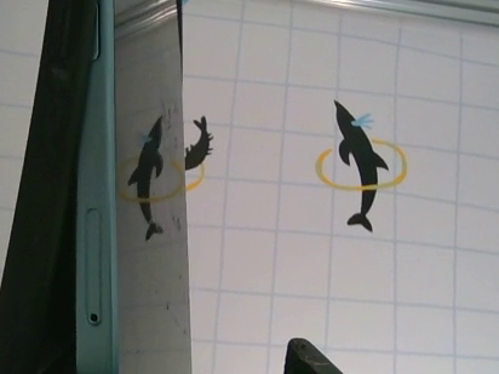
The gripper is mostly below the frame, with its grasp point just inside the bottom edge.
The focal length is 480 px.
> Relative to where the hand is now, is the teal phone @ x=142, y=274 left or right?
I'm going with left.
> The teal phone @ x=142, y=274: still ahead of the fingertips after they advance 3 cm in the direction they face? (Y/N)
N
